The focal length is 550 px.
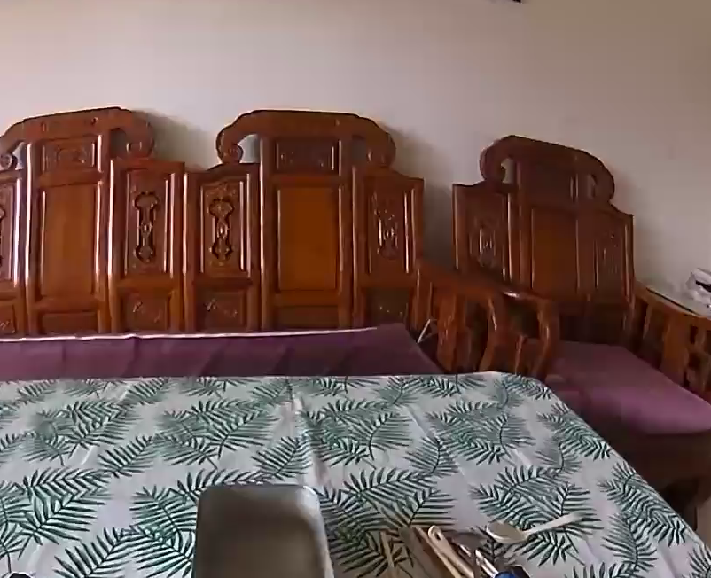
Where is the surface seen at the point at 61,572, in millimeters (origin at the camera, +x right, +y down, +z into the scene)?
(-283, 265, 418)

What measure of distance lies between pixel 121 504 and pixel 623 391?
4.019ft

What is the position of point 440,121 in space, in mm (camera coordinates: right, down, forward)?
(277, -542, 1676)

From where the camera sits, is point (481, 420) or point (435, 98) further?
point (435, 98)

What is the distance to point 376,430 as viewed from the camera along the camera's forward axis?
2.546 feet

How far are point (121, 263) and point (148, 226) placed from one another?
134 millimetres

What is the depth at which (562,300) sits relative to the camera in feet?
5.690

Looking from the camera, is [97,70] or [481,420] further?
[97,70]

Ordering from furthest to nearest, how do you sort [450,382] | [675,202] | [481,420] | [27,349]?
[675,202] > [27,349] > [450,382] > [481,420]

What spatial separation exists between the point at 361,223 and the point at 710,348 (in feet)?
3.666

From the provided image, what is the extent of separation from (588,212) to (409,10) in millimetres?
868

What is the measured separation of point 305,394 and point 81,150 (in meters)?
1.097

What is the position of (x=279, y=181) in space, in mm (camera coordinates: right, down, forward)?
(-210, -319, 1569)

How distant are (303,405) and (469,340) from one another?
1.738 ft

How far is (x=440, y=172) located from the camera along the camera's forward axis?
170.5 cm

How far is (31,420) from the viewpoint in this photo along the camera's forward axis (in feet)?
2.317

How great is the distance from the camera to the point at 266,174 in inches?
61.43

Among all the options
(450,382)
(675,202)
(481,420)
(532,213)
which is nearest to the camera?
(481,420)

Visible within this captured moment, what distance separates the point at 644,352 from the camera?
5.487 feet

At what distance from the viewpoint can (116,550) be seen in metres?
0.464

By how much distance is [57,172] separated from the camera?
143.6 cm

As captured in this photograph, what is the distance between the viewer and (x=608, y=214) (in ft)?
5.810
